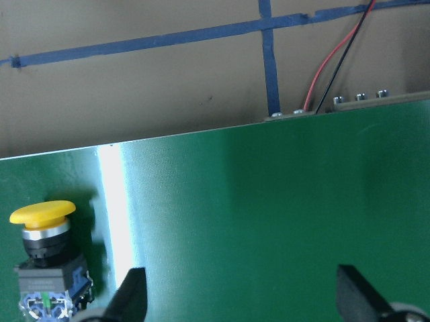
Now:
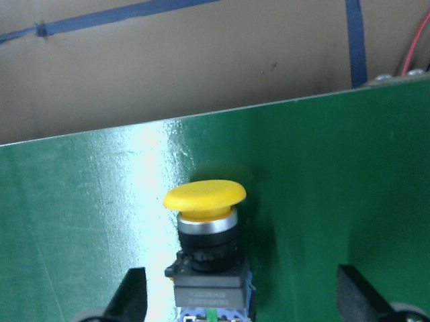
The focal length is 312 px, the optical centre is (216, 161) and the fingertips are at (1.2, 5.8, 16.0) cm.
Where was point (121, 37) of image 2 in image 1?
[85, 71]
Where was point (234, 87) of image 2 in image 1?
[179, 115]
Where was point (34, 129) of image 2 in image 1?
[7, 146]
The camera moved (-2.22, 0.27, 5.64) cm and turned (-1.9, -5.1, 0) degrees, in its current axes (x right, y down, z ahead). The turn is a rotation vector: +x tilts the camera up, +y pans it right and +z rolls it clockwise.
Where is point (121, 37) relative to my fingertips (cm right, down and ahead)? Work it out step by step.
In image 1: (85, 71)
Lens distortion: small
Corrected for the turn = (85, 71) rotated by (1.9, 5.1, 0) degrees = (115, 63)
Disparity in y = 63 − 37 = 26 px
Pixels from centre = 63 − 161 = -98 px
Depth = (focal length × move down − pixels from centre × move ahead) ÷ disparity = (312 × 0.27 − (-98) × 5.64) ÷ 26 = (84.24 − (-552.72)) ÷ 26 = 636.96 ÷ 26 = 24.5 cm
Right of the camera = (x − centre x) × depth ÷ focal length = (121 − 216) × 24.5 ÷ 312 = -7.5 cm
Down from the camera = (y − centre y) × depth ÷ focal length = (37 − 161) × 24.5 ÷ 312 = -9.7 cm
Offset = (right, down, depth) − fingertips = (-7.5, -9.7, 24.5) − (1.2, 5.8, 16.0) = (-8.7, -15.5, 8.5) cm
Between the fingers? no
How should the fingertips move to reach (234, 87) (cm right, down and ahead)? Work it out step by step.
In image 1: (179, 115)
Lens distortion: small
Corrected for the turn = (179, 115) rotated by (1.9, 5.1, 0) degrees = (207, 105)
Disparity in x = 207 − 234 = -27 px
Pixels from centre = 207 − 216 = -9 px
Depth = (focal length × move right − pixels from centre × move ahead) ÷ disparity = (312 × (-2.22) − (-9) × 5.64) ÷ (-27) = (-692.64 − (-50.76)) ÷ (-27) = -641.88 ÷ (-27) = 23.8 cm
Right of the camera = (x − centre x) × depth ÷ focal length = (234 − 216) × 23.8 ÷ 312 = 1.4 cm
Down from the camera = (y − centre y) × depth ÷ focal length = (87 − 161) × 23.8 ÷ 312 = -5.6 cm
Offset = (right, down, depth) − fingertips = (1.4, -5.6, 23.8) − (1.2, 5.8, 16.0) = (0.2, -11.4, 7.8) cm
Between the fingers? no
